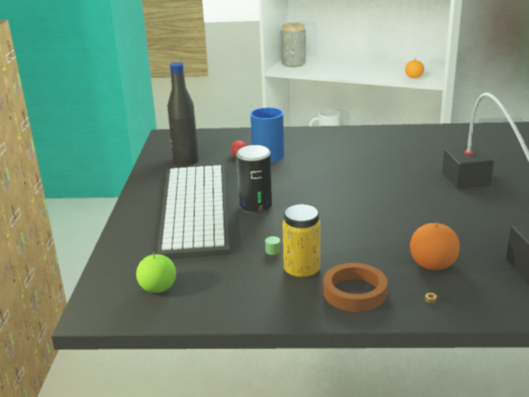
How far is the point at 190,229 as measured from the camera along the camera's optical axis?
128.1 centimetres

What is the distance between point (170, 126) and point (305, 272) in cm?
56.2

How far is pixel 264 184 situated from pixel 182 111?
30.4 cm

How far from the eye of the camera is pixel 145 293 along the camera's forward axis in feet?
3.720

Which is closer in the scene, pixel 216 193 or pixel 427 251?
pixel 427 251

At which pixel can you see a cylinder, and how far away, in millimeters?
[273,246], 1216 millimeters

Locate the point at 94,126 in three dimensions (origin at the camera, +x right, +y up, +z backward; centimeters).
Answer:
(-67.0, 28.5, -269.9)

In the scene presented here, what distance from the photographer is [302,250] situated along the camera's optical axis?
1.126 metres

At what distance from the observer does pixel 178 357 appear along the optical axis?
194.7 cm

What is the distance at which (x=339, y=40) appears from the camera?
8.078 feet

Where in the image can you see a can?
[254, 179]

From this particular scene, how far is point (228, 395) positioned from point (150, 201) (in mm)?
656

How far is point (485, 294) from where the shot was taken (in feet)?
3.595

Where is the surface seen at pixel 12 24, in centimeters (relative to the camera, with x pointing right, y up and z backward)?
(-92.7, 64.1, -252.3)

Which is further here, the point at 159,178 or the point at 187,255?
the point at 159,178

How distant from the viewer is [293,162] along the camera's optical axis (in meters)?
1.570

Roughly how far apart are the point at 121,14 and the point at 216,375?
1.465m

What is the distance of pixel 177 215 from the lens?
1331mm

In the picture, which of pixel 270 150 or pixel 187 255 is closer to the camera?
pixel 187 255
